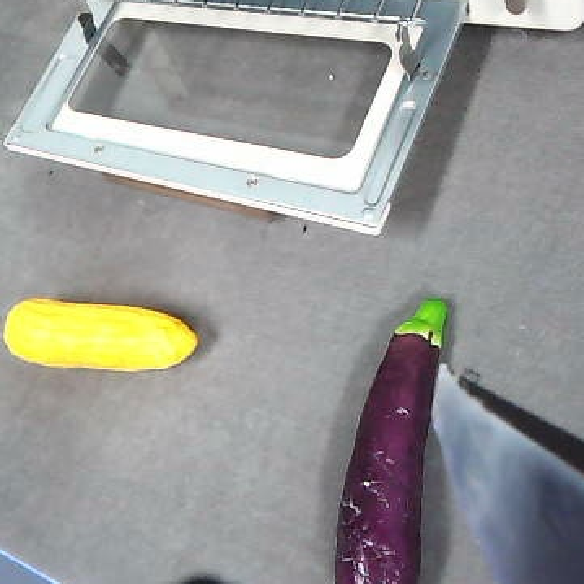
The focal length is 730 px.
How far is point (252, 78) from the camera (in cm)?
53.5
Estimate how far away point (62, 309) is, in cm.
46.7
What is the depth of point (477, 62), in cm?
47.3
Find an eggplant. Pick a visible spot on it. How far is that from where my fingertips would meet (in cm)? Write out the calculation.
Where the fingertips would meet: pixel (199, 424), depth ~ 12.3 cm
Eggplant: pixel (378, 527), depth ~ 34.9 cm
Forward = object depth - fingertip depth = 34.9 - 12.3 = 22.6 cm
Right of the fingertips ~ 8.6 cm
Down from the fingertips ~ 10.3 cm
Total distance = sqrt(forward**2 + right**2 + down**2) = sqrt(22.6**2 + 8.6**2 + 10.3**2) = 26.3 cm
